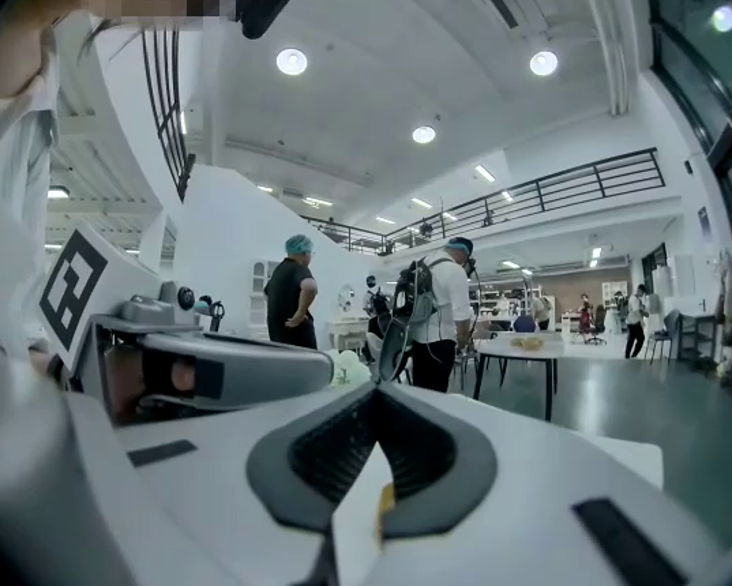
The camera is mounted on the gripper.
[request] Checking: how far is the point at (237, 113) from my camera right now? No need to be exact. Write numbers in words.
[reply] three hundred sixteen centimetres
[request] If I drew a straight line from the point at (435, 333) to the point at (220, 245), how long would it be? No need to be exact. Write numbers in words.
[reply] three hundred twenty-nine centimetres
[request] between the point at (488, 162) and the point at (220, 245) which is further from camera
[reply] the point at (488, 162)
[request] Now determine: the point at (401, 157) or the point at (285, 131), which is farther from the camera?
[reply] the point at (401, 157)
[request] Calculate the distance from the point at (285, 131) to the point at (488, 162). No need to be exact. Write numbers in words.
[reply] four hundred eighty centimetres
